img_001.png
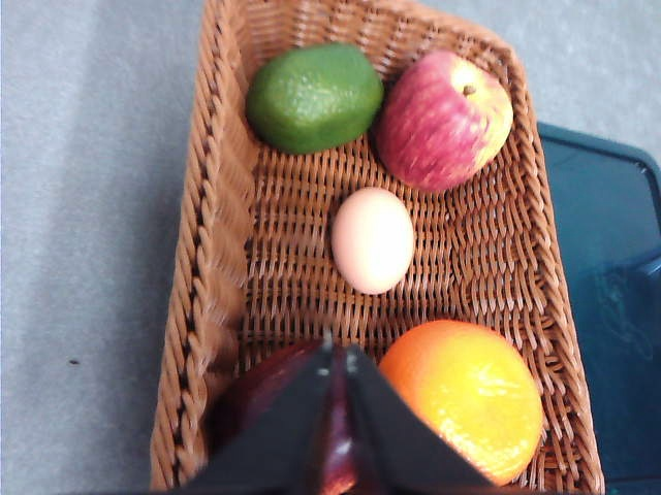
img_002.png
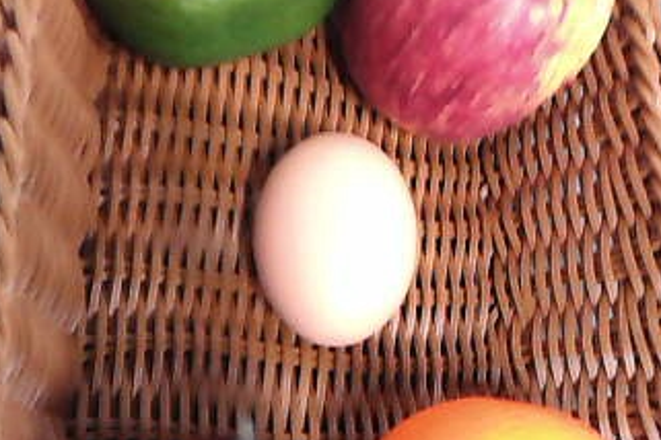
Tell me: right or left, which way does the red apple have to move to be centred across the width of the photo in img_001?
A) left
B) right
A
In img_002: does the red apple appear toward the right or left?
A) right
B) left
A
